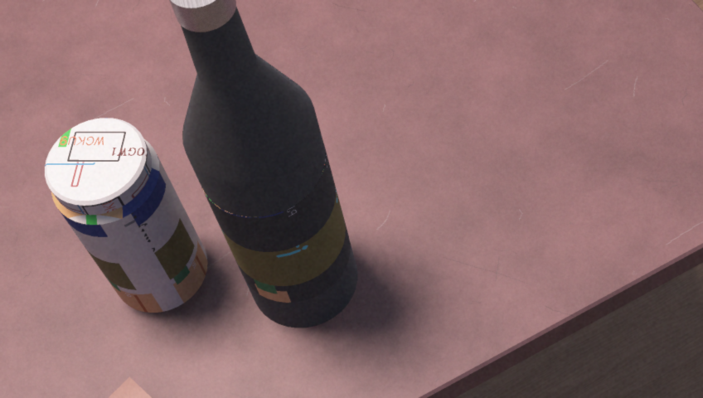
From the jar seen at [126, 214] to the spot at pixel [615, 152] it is 0.354 m.
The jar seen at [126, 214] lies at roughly 0.650 m from the camera.
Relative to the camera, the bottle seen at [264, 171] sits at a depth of 0.579 m.
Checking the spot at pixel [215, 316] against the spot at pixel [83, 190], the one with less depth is the spot at pixel [83, 190].
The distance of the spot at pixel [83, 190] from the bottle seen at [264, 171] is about 0.128 m.
